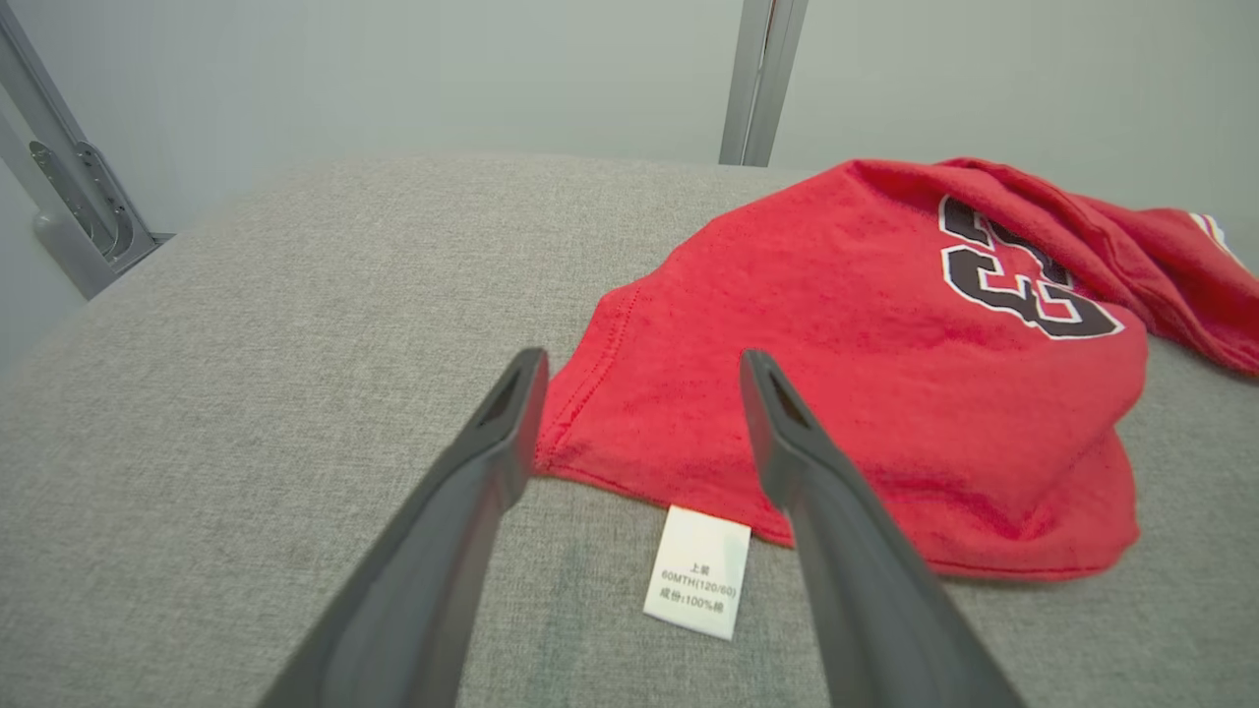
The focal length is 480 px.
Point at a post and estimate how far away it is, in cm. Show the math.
Position in the image: (756, 88)
Opposite edges: (731, 77), (787, 86)
Span in the image = sqrt((787 - 731)^2 + (86 - 77)^2) = 57 px
True span: about 7.3 cm
Depth = focal length * true span / span in the image = 480 * 7.3 / 57 = 61.5 cm
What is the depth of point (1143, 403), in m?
0.197
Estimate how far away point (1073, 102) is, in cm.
61.2
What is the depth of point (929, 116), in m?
0.636
